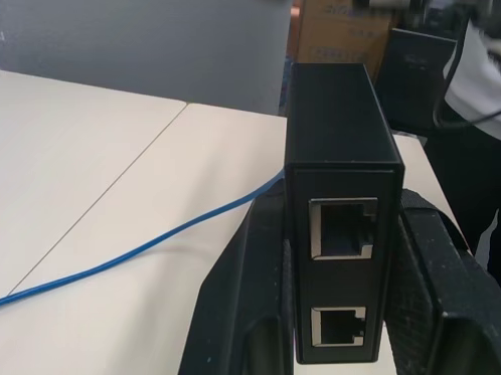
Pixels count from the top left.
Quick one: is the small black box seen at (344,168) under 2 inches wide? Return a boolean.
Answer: true
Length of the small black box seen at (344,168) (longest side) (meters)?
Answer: 0.076 meters end to end.
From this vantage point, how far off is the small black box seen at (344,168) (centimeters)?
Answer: I'd estimate 6.9 centimeters.
